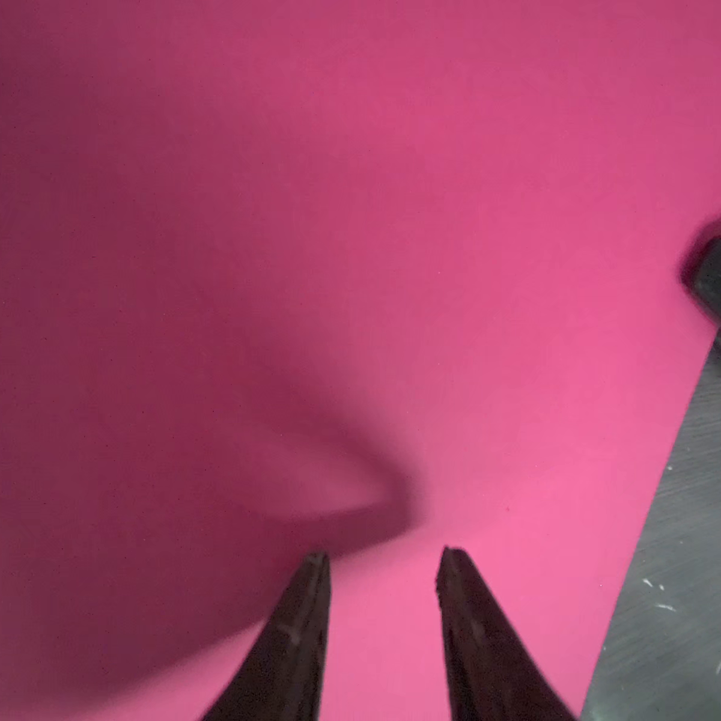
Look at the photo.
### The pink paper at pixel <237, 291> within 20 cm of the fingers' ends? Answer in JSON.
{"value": true}

